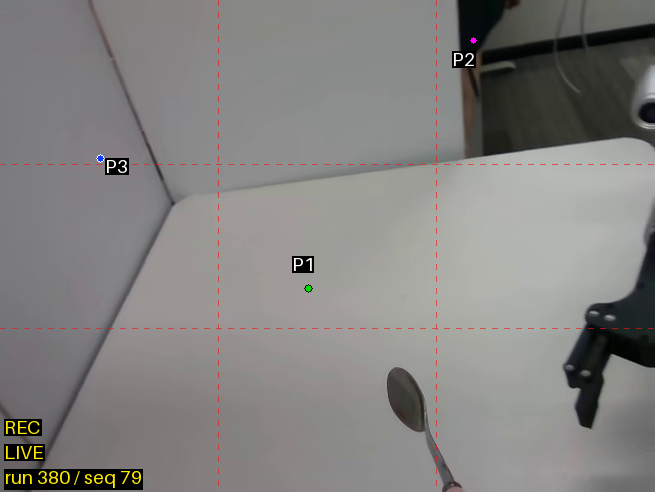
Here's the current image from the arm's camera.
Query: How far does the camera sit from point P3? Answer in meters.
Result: 0.712
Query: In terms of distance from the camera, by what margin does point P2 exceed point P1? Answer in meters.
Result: 0.691
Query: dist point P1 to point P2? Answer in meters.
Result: 0.910
